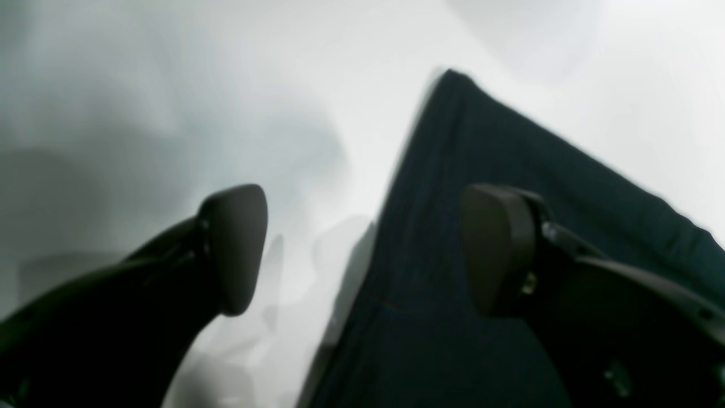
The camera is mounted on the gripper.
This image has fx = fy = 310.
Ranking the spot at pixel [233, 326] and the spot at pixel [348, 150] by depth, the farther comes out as the spot at pixel [348, 150].
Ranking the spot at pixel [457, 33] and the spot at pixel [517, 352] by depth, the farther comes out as the spot at pixel [457, 33].
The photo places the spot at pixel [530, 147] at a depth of 20.2 cm.
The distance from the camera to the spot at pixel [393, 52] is 19.8 cm.
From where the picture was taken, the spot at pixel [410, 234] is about 17.8 cm away.
